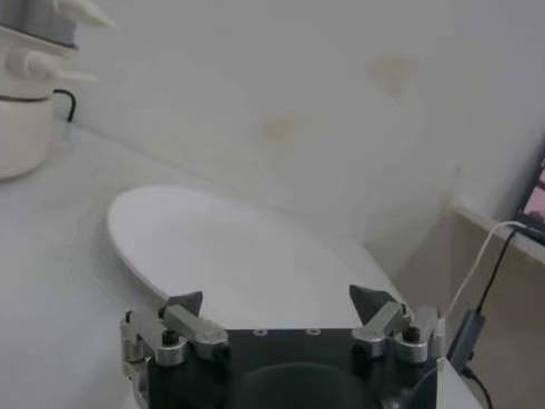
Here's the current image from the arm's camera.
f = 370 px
Where along the depth axis is the plate seen at (238,250), counting from the camera? I need it in cm.
44.2
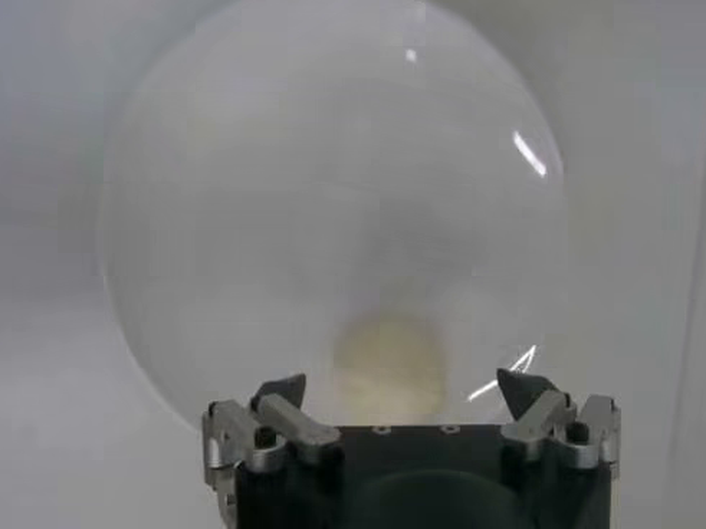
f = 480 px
Where along the depth axis is pixel (446,109), counting from the camera? I need it in cm.
32.5
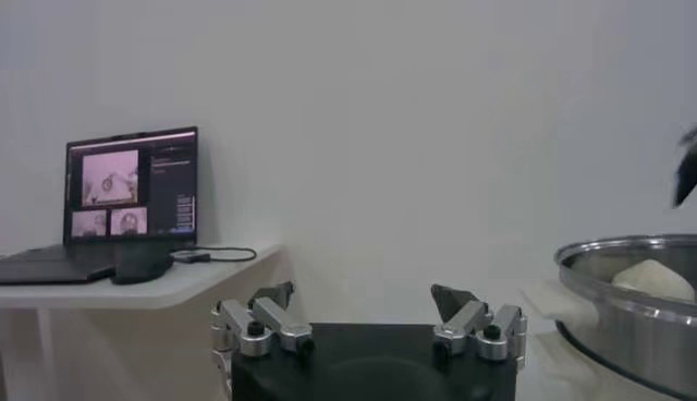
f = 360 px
Where along the depth axis is the laptop seen at (120,206), counting from the camera? I need it in cm.
78.7
